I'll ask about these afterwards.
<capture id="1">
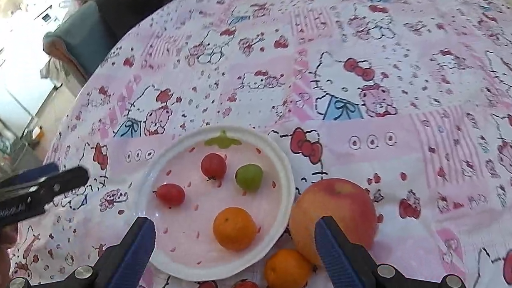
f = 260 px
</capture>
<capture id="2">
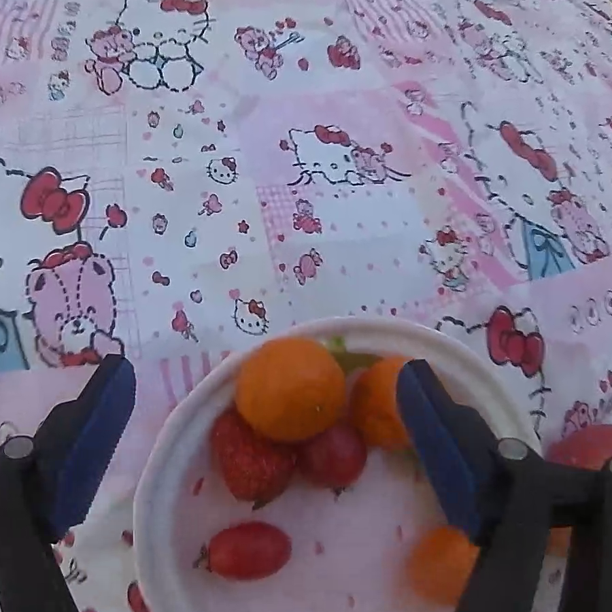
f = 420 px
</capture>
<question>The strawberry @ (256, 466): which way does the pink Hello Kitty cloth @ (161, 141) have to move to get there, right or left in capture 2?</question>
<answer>right</answer>
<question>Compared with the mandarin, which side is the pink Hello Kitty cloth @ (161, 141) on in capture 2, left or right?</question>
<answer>left</answer>
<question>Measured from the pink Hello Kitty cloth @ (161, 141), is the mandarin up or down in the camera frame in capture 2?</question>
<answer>down</answer>
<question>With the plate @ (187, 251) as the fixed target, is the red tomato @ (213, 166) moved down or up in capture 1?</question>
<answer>down</answer>
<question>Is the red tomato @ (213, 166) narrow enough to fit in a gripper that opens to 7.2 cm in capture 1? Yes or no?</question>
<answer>Yes.</answer>
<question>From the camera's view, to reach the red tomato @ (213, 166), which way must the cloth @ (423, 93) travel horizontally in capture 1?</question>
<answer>left</answer>
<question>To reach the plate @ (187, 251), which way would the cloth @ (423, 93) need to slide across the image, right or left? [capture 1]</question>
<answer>left</answer>
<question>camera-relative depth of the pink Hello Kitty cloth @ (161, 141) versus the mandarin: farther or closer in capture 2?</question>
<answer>farther</answer>
